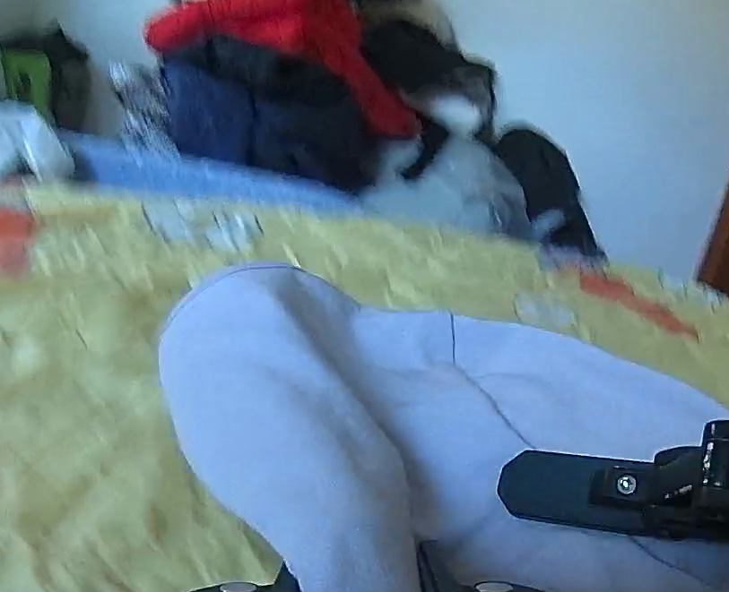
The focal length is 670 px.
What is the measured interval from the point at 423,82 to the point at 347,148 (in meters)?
0.292

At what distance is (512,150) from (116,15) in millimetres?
1491

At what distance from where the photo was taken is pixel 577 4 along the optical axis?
1846mm

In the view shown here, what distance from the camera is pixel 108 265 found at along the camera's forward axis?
42.0 cm

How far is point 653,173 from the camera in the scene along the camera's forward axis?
190.0cm

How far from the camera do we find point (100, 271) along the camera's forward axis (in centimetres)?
40.7

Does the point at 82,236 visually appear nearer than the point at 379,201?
Yes

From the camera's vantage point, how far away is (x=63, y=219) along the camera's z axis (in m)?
0.483

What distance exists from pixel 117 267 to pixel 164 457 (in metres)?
0.210

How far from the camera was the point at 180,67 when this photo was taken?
1452mm

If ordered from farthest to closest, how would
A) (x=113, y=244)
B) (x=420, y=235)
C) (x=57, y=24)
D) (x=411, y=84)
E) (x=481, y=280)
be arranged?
(x=57, y=24) → (x=411, y=84) → (x=420, y=235) → (x=481, y=280) → (x=113, y=244)

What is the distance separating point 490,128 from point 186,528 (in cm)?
184.1

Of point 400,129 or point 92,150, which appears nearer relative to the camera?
point 92,150

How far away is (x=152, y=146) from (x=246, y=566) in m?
1.375

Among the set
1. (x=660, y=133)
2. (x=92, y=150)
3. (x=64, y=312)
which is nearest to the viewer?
(x=64, y=312)

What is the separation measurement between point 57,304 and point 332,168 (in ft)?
3.859

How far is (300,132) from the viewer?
4.612 feet

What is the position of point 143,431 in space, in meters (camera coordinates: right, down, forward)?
(-0.089, 0.053, 0.257)

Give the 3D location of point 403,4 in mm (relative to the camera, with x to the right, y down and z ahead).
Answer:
(101, -790, 1693)

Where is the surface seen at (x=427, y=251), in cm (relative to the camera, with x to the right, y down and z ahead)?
(5.7, -4.1, 61.4)

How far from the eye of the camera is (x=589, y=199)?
1.965 metres

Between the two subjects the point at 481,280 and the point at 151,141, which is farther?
the point at 151,141

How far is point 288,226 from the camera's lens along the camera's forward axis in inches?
23.35
